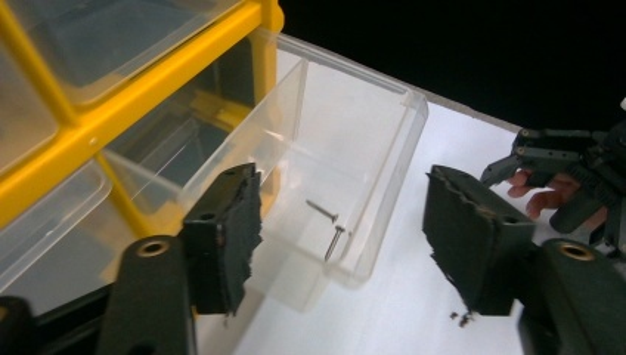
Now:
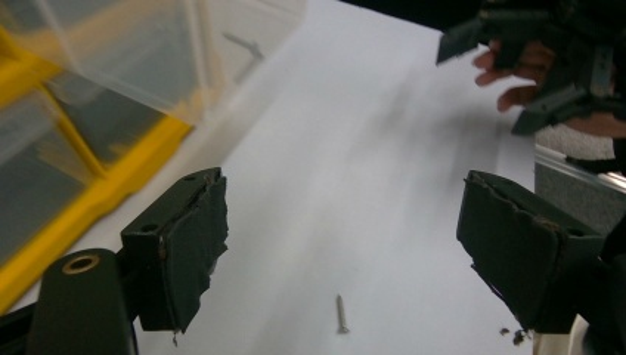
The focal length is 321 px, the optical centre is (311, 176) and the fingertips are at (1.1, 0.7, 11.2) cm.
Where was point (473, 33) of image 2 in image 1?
[511, 169]
